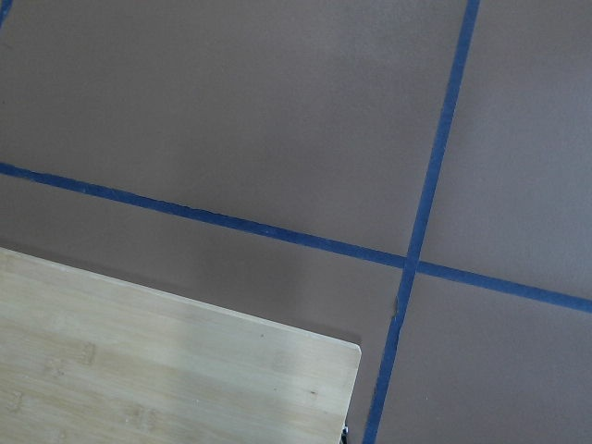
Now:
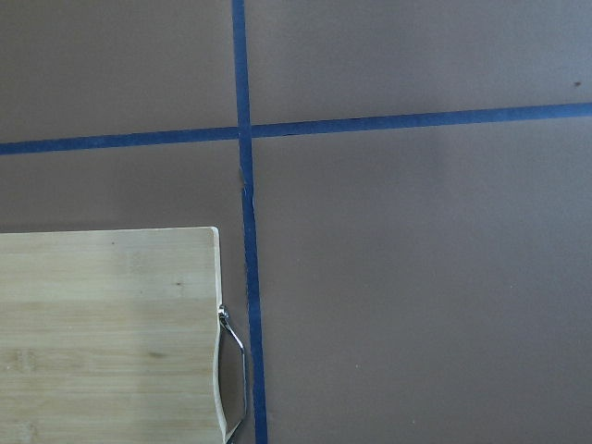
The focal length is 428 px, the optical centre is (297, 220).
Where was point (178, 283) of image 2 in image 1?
[313, 392]
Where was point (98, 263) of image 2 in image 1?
[242, 349]
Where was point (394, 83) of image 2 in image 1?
[565, 263]
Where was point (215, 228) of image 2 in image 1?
[359, 349]
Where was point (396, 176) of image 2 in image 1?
[542, 349]
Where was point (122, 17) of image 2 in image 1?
[326, 122]
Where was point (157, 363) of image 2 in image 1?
out of view
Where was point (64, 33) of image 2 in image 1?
[266, 120]
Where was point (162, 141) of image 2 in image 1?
[330, 249]
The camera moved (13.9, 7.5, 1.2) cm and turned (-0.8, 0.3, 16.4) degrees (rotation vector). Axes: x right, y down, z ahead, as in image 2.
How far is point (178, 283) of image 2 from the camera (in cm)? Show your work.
In image 1: (313, 392)
Lens distortion: small
Corrected for the turn = (313, 392) rotated by (0.8, -0.3, -16.4) degrees = (357, 374)
Parallax in x = 357 - 178 = 179 px
Pixels from centre = 357 - 297 = 60 px
Depth = (focal length * move right - pixels from centre * move ahead) / parallax = (428 * 13.9 - 60 * 1.2) / 179 = (5949.2 - 72) / 179 = 5877.2 / 179 = 32.8 cm
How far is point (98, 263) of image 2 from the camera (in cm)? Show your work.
In image 1: (242, 349)
Lens distortion: small
Corrected for the turn = (242, 349) rotated by (0.8, -0.3, -16.4) degrees = (278, 353)
Parallax in x = 278 - 98 = 180 px
Pixels from centre = 278 - 297 = -19 px
Depth = (focal length * move right - pixels from centre * move ahead) / parallax = (428 * 13.9 - (-19) * 1.2) / 180 = (5949.2 - (-22.8)) / 180 = 5972 / 180 = 33.2 cm
